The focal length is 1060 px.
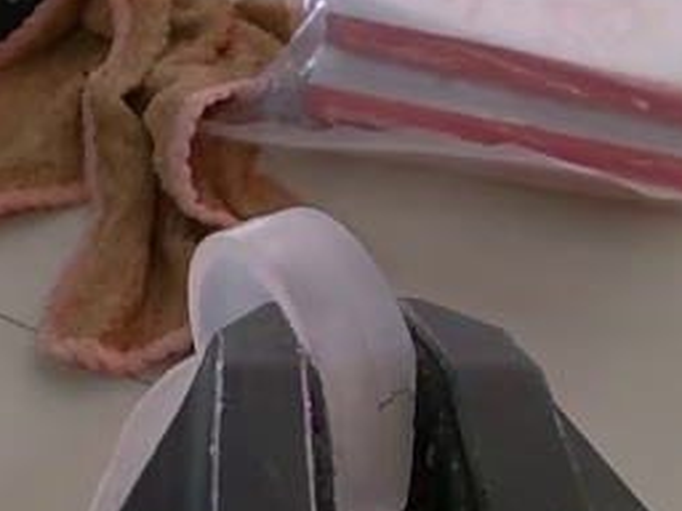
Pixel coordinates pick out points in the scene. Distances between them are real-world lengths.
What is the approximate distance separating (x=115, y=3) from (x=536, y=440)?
1.555 ft

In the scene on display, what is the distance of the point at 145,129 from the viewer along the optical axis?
457 millimetres

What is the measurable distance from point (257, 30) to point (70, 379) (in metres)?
0.202

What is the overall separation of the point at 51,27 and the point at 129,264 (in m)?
0.185

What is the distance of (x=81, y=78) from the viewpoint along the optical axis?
500mm

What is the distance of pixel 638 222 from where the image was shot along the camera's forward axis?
16.74 inches

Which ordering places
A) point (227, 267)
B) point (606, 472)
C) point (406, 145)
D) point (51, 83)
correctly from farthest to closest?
point (51, 83), point (406, 145), point (227, 267), point (606, 472)

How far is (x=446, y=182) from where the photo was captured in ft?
1.480

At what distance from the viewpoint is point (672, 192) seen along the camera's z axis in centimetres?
38.7

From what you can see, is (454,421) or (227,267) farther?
(227,267)

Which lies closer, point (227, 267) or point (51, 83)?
point (227, 267)

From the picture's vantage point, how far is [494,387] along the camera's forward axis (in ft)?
0.259

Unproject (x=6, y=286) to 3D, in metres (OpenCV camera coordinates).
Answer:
(-0.141, 0.013, 0.433)

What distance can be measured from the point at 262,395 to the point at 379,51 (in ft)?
1.196

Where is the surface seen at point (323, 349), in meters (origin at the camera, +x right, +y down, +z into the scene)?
(-0.001, 0.008, 0.085)

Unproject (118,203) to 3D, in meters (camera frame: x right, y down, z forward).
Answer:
(-0.093, -0.022, 0.434)

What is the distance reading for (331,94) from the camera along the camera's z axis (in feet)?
1.431

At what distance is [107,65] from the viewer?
0.489m

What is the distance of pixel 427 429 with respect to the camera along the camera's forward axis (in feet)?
0.263

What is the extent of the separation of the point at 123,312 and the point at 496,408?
0.337 meters

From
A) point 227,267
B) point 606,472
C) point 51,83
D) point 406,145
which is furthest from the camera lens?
point 51,83
